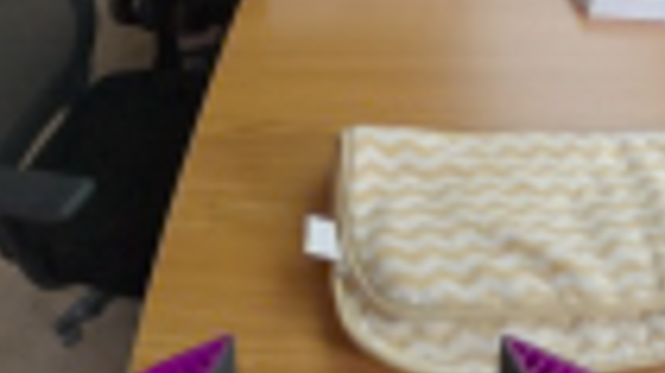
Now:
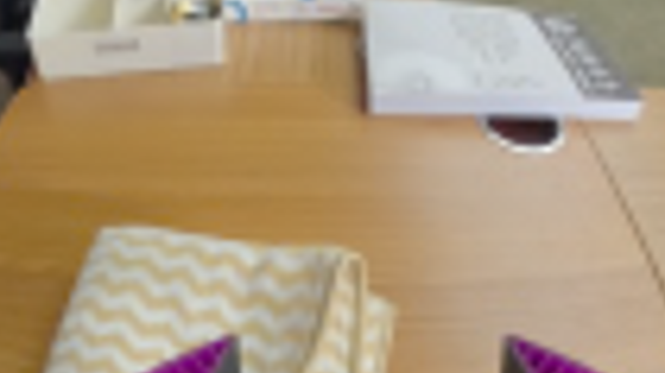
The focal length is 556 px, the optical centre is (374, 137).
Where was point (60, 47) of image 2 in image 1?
out of view
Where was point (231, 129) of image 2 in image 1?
[480, 23]
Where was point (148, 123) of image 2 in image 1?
[401, 17]
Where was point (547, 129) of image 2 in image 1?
out of view
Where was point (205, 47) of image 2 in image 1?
out of view
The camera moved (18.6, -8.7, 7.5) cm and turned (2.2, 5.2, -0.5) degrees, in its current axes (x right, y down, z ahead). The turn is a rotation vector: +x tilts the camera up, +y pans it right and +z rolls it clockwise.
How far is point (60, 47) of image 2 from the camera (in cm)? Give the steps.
In image 1: out of view, so can't triangulate
Depth by eye ≈ 51.0 cm
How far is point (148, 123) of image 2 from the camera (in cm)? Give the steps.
In image 1: (401, 17)
Lens distortion: too large to triangulate
Depth by eye ≈ 48.5 cm
